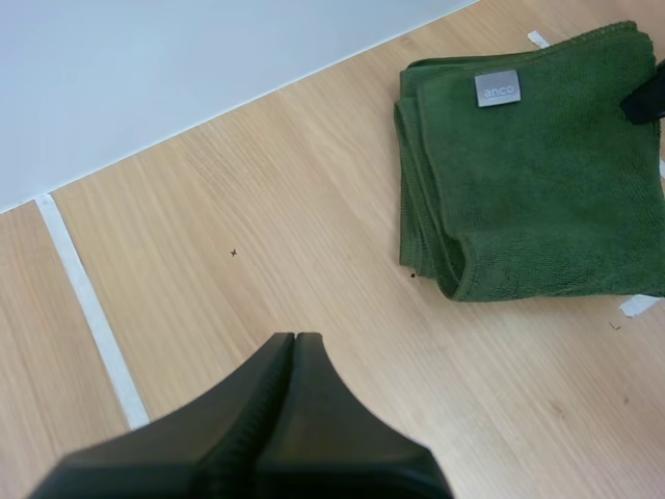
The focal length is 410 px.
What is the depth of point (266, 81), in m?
0.336
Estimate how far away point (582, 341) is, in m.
0.286
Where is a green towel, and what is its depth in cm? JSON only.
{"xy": [532, 197], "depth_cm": 29.2}
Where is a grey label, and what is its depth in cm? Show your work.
Location: (497, 88)
Opposite edges: (477, 91), (519, 85)
Size in the image = sqrt((519 - 477)**2 + (91 - 85)**2) = 42 px
True size ~ 3.2 cm
Distance from the camera = focal length * true size / size in the image = 410 * 3.2 / 42 = 31.2 cm
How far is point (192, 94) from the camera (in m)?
0.305
